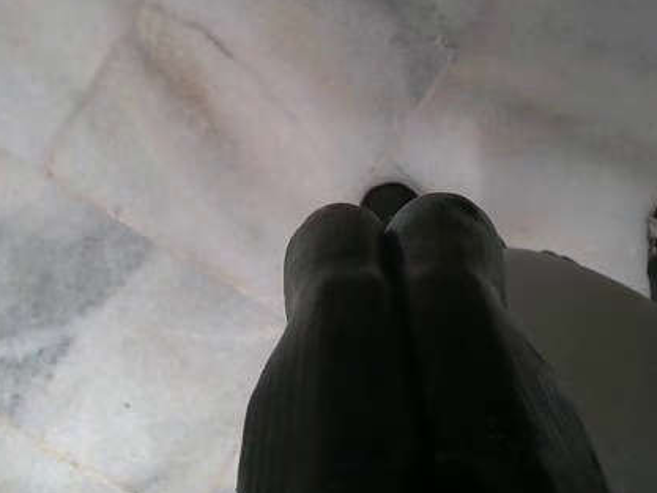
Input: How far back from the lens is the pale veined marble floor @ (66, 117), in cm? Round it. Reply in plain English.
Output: 63 cm or so.
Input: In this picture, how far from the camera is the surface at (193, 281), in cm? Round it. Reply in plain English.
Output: Estimated at 64 cm.
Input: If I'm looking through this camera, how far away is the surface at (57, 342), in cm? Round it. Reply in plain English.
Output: I'd say 66 cm.
